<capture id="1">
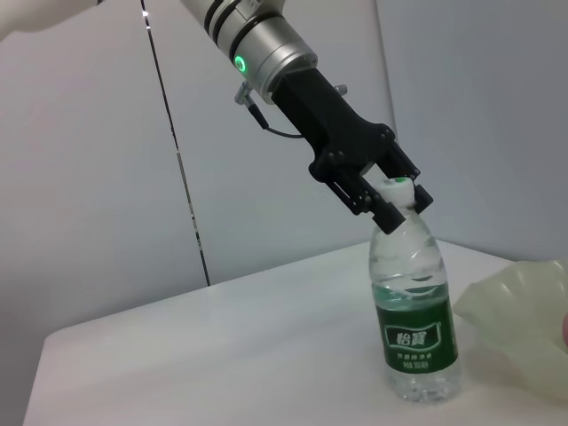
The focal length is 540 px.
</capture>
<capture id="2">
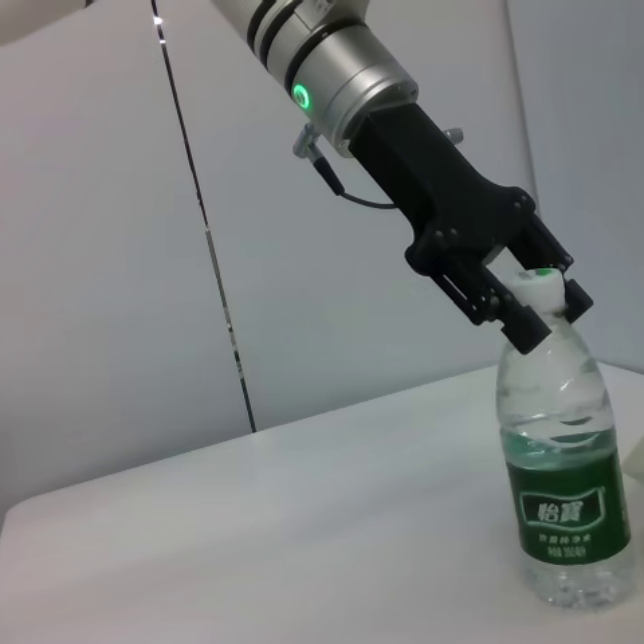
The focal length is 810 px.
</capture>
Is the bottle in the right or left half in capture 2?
right
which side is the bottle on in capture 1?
right
